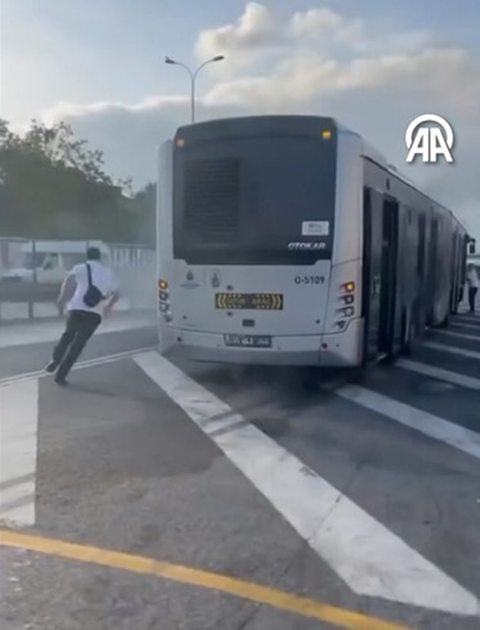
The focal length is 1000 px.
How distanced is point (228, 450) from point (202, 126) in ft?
17.1

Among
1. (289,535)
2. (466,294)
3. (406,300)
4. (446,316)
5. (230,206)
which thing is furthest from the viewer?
(466,294)

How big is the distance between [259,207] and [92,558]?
7219mm

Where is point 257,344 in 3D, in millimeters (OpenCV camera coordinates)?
(213, 360, 12219)

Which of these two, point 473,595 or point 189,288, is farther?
point 189,288

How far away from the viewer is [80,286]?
41.4 ft

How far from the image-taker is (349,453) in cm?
859

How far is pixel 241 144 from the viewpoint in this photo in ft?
39.8

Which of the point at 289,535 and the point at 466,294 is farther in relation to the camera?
the point at 466,294

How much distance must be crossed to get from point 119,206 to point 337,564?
1266 inches

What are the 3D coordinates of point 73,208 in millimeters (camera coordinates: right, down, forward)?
(-7576, -4859, 45500)

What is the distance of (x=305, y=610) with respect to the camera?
188 inches

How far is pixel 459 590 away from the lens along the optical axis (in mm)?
5121

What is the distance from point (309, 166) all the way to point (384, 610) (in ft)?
25.3

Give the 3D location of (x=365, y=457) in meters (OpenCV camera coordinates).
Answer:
(1.06, 1.20, 8.43)

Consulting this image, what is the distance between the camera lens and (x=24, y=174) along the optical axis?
154 feet

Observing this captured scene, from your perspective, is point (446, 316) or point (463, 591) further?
point (446, 316)

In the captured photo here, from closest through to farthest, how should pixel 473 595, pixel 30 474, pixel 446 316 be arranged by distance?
pixel 473 595 < pixel 30 474 < pixel 446 316

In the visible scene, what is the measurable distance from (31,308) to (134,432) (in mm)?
16312

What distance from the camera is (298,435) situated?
934cm

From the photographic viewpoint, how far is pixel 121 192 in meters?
36.5

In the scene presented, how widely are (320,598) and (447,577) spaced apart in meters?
0.78

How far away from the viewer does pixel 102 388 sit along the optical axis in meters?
12.2
